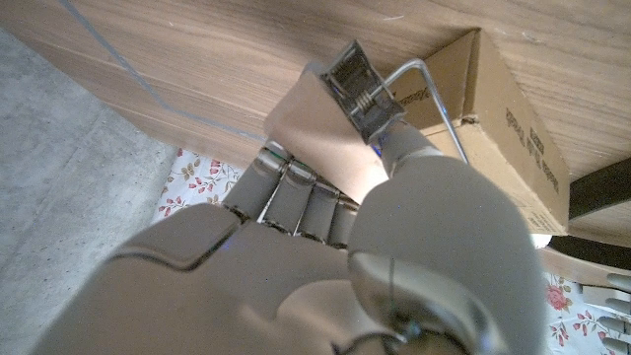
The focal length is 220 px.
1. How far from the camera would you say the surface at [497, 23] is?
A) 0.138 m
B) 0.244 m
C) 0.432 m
A) 0.138 m
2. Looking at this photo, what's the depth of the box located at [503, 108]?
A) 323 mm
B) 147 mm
B) 147 mm
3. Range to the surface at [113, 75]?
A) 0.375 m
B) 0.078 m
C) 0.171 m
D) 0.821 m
A) 0.375 m
